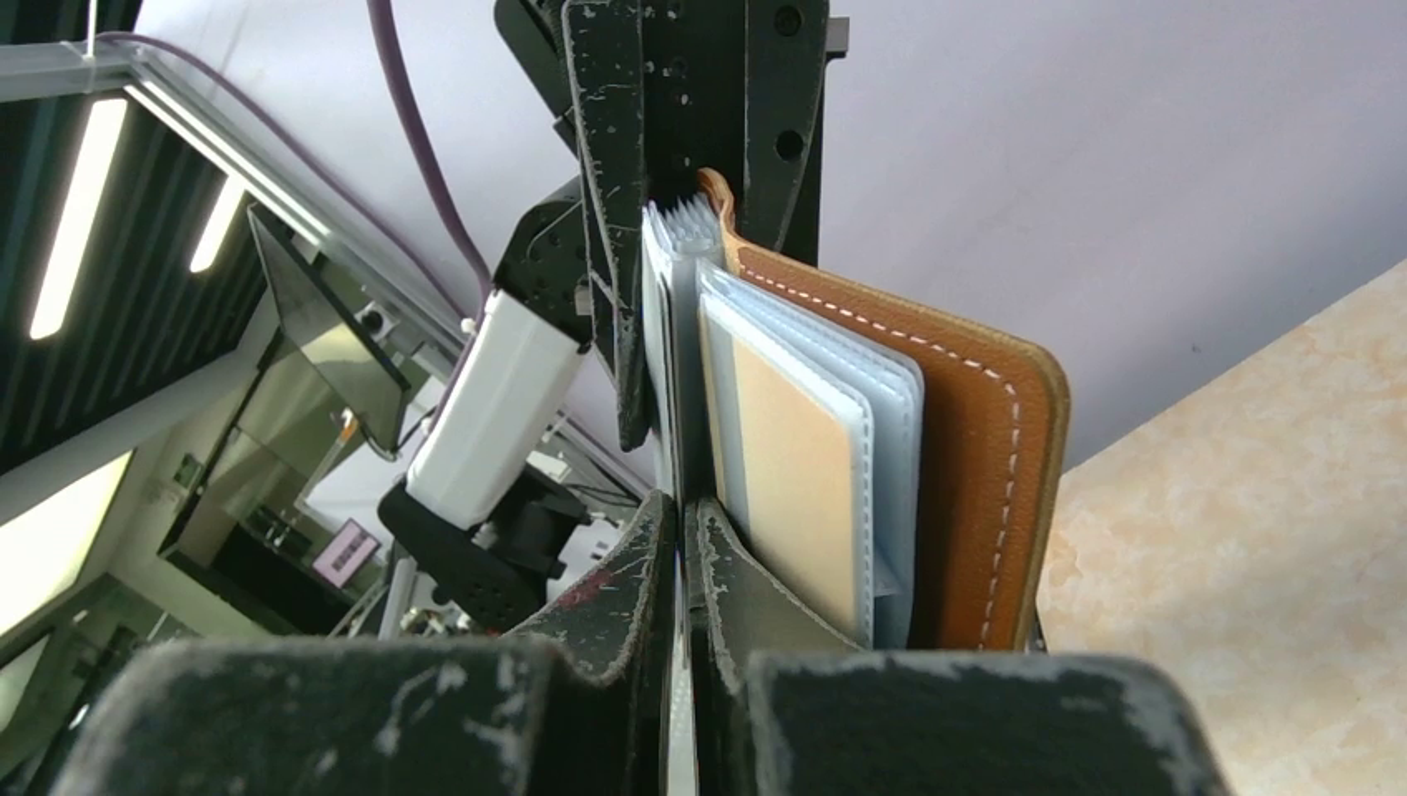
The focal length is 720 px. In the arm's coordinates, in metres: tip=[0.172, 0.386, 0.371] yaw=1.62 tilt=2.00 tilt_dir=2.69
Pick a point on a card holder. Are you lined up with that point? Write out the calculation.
Card holder: pixel (994, 380)
Going straight down, the gripper lands: below the picture
Error right in the picture ≈ 0.051 m
Error up in the picture ≈ -0.067 m (as if seen from straight overhead; perspective puts the point's pixel above the landing spot)
Picture right, in the arm's axes = (cos(yaw), sin(yaw)) = (cos(1.62), sin(1.62)) = (-0.049, 0.999)
Picture up, in the arm's axes = (-sin(yaw), cos(yaw)) = (-0.999, -0.049)
Move = error right × picture right + error up × picture up = 0.051 × (-0.049, 0.999) + (-0.067) × (-0.999, -0.049) = (0.064, 0.054) m
Goal = tip + move = (0.172, 0.386) + (0.064, 0.054) = (0.236, 0.440) m
Distance to move = √(0.064² + 0.054²) = 0.084 m
Lined up (within 0.02 m)? 0.084 ≥ 0.02, so no
